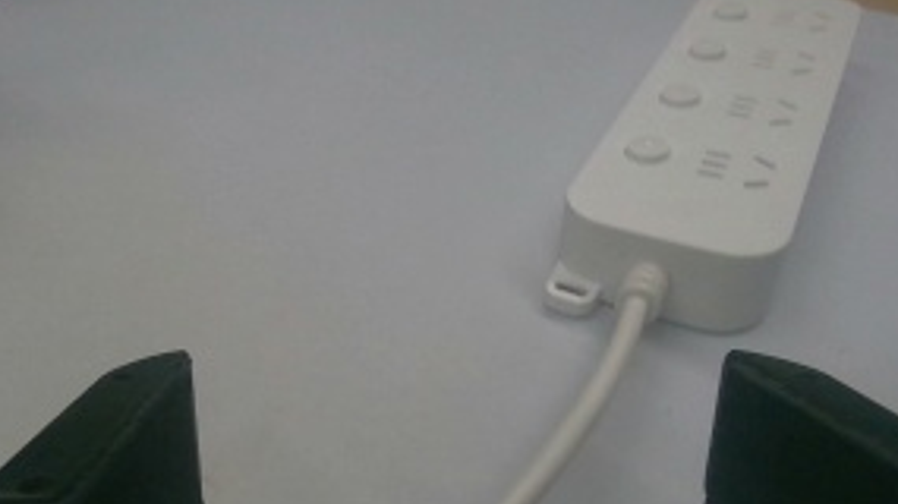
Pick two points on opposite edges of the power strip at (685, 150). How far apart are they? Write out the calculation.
Actual span ≈ 6.4 cm
Edges: (611, 127), (803, 187)
Apparent span = √((803 - 611)² + (187 - 127)²) = 201 px
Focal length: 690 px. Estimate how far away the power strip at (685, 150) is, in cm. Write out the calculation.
Depth = focal length × actual span / apparent span = 690 × 6.4 / 201 = 22.0 cm
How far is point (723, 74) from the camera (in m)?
0.261
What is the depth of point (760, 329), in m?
0.211
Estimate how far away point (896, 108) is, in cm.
29.0
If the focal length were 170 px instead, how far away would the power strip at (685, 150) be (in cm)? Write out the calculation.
Depth = focal length × actual span / apparent span = 170 × 6.4 / 201 = 5.4 cm
